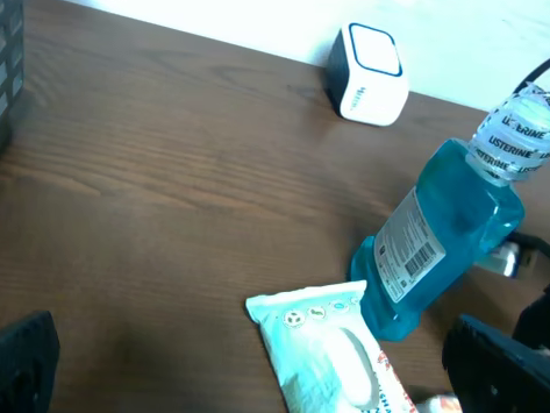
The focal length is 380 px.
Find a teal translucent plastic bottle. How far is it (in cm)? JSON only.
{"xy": [471, 209], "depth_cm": 20.5}
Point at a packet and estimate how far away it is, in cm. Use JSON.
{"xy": [336, 377], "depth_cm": 20.4}
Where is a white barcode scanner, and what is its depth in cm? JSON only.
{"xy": [365, 75], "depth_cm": 45.5}
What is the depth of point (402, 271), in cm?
24.2
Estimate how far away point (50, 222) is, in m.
0.256
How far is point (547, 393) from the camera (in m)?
0.061
